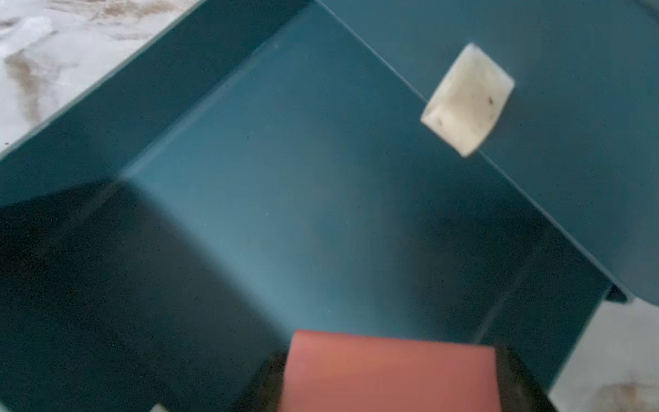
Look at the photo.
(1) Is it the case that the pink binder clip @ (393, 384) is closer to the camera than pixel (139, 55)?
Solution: Yes.
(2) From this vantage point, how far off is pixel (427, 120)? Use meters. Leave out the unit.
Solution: 0.082
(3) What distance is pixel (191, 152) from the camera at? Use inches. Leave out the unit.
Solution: 7.5
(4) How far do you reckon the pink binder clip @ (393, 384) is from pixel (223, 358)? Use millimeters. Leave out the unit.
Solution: 114
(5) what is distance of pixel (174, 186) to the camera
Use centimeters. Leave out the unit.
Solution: 19.0
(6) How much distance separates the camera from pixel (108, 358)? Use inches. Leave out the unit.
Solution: 6.6
